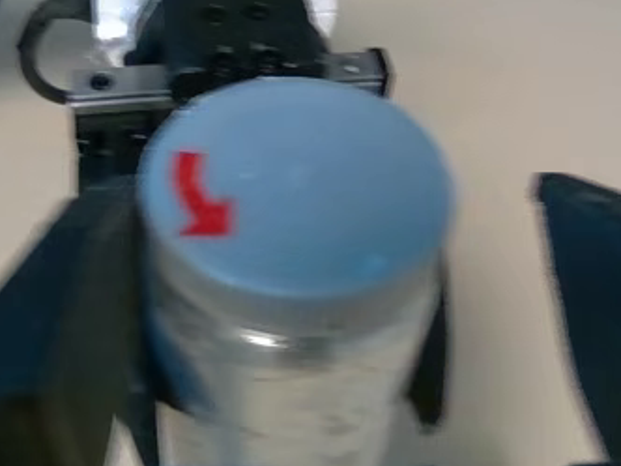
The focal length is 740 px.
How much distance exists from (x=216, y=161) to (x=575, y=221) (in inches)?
2.18

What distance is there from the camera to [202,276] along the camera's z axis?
0.10 metres

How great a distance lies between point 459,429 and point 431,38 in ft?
0.82

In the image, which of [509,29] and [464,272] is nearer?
[464,272]

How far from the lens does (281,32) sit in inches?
6.55

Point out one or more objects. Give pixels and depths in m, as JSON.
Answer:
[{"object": "cap", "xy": [288, 186], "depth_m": 0.114}]

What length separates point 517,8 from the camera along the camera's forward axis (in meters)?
0.48

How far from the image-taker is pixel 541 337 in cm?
31.5

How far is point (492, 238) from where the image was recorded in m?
0.35

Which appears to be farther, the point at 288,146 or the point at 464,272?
the point at 464,272

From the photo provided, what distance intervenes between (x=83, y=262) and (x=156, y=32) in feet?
0.32

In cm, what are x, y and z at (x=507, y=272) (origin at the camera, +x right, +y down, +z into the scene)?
(8.8, 1.7, 33.5)

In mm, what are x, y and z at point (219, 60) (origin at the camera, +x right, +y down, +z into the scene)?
(-20, -39, 162)

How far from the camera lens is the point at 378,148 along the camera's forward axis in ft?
0.40

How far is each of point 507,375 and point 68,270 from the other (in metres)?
0.24

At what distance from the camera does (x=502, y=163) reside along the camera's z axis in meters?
0.38

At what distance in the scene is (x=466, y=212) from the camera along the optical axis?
0.35 meters

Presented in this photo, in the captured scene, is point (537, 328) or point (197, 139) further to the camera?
point (537, 328)
